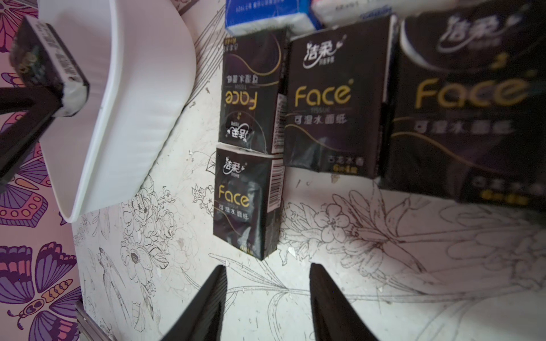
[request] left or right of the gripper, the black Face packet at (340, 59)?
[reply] I'd say right.
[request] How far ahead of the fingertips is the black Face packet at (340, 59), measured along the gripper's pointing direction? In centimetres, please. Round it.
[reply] 3cm or so.
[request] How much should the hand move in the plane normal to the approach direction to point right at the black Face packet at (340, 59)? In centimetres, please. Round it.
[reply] You'd move 3cm right and 9cm up.
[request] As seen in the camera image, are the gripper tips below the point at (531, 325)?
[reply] No.
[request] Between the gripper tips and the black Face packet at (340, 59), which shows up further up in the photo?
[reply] The black Face packet at (340, 59) is further up in the photo.
